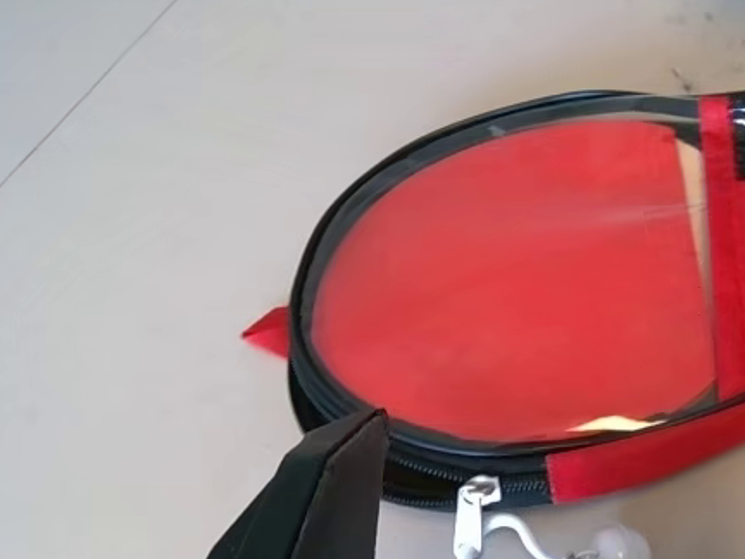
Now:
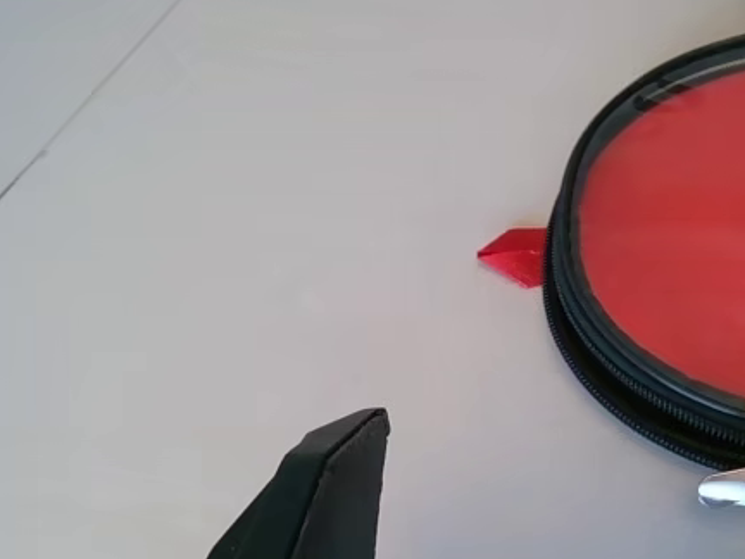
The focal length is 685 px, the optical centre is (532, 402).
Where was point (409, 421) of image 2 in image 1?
hidden
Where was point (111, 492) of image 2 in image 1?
out of view
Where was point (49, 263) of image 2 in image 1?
out of view
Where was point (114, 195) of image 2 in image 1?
[34, 257]
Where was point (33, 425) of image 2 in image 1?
out of view
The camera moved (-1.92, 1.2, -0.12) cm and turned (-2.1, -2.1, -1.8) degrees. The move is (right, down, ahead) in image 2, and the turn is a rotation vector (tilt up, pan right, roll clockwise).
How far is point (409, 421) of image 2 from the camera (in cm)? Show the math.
Match in image 1: hidden, so can't triangulate
Estimated depth ≈ 23.4 cm
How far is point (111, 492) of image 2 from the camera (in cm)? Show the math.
Match in image 1: out of view, so can't triangulate
Estimated depth ≈ 24.2 cm
